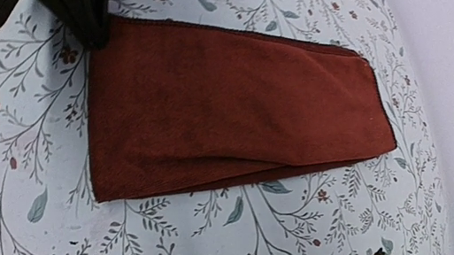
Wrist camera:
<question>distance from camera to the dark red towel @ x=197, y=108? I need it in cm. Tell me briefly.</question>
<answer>The camera sees the dark red towel @ x=197, y=108 at a depth of 23.4 cm.</answer>
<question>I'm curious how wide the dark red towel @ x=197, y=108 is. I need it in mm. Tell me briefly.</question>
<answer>The dark red towel @ x=197, y=108 measures 136 mm across.</answer>
